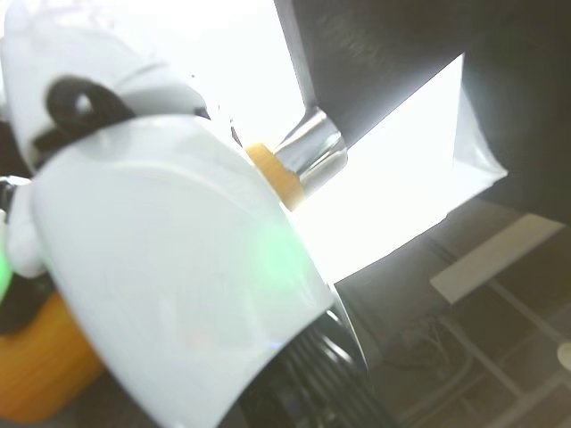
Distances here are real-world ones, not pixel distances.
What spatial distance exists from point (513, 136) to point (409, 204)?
0.786 ft

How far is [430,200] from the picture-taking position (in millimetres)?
651

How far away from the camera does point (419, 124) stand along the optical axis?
507 mm

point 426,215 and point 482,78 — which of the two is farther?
point 426,215

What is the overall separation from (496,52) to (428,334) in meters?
1.898

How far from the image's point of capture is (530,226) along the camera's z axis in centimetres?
187.7

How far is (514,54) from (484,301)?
74.81 inches

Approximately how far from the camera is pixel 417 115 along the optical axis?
49.2 centimetres

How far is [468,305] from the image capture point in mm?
1984

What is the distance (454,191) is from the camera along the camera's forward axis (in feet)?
2.147

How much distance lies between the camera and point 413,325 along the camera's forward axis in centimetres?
203.6

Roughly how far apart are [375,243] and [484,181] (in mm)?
274

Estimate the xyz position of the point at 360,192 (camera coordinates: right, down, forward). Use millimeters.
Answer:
(124, -93, 575)

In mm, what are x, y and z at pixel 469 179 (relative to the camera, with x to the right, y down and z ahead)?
(378, -132, 636)

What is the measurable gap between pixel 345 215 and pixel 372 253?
0.529ft

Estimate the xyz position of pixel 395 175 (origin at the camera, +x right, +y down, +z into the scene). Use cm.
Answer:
(19.1, -12.5, 57.0)

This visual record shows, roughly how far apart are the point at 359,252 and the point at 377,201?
0.470 feet

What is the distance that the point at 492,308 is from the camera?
192.9 centimetres

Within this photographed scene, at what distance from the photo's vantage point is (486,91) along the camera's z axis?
51.7 centimetres
